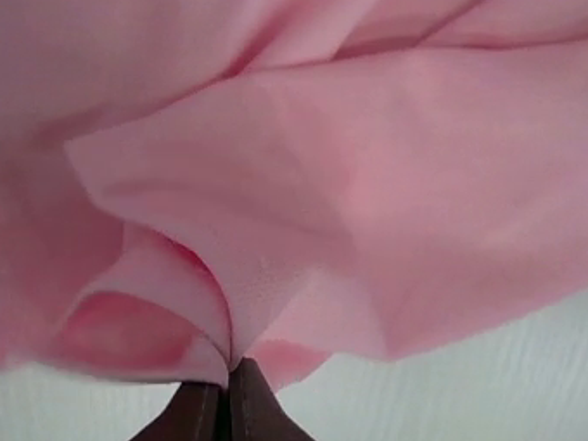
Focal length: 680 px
[request] What distance separates point (x=204, y=303) from the camera? Tell me briefly.
[reply] The depth is 6.1 in.
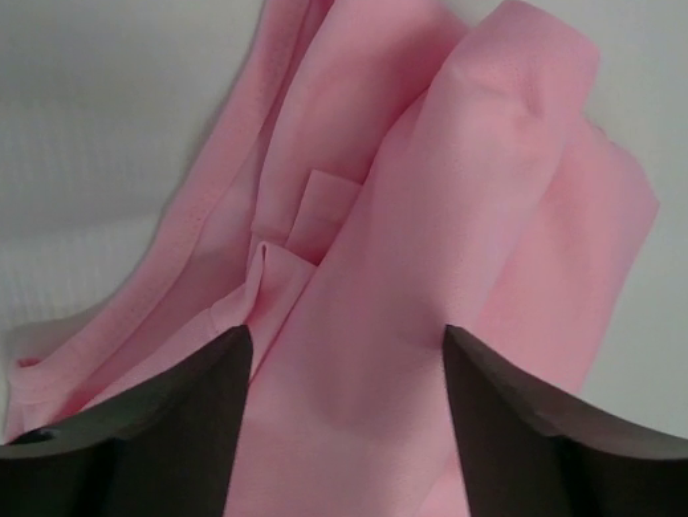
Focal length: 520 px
[request] What distance separates point (x=326, y=85) from the camera? Tell me briefly.
[reply] The depth is 7.1 in.
